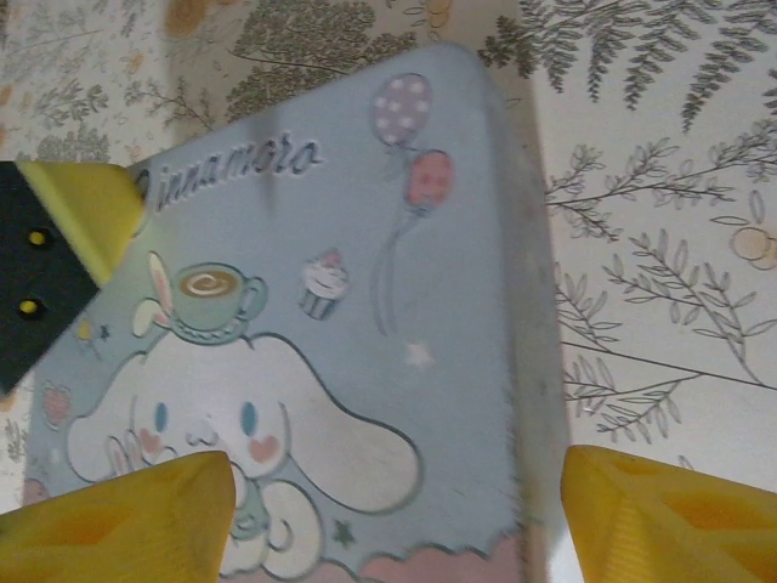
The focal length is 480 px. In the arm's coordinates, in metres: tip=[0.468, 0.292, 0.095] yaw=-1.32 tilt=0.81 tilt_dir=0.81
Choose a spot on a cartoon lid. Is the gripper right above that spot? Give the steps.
Cartoon lid: pixel (316, 316)
Spot straight below the gripper: (402, 470)
Error right in the picture ≈ -0.021 m
Error up in the picture ≈ 0.033 m
Picture right, in the arm's axes = (cos(yaw), sin(yaw)) = (cos(-1.32), sin(-1.32)) = (0.248, -0.969)
Picture up, in the arm's axes = (-sin(yaw), cos(yaw)) = (0.969, 0.248)
Move = error right × picture right + error up × picture up = -0.021 × (0.248, -0.969) + 0.033 × (0.969, 0.248) = (0.027, 0.029) m
Target = tip + move = (0.468, 0.292) + (0.027, 0.029) = (0.495, 0.321) m
Distance to move = √(0.027² + 0.029²) = 0.040 m
Lined up (within 0.02 m)? 0.040 ≥ 0.02, so no
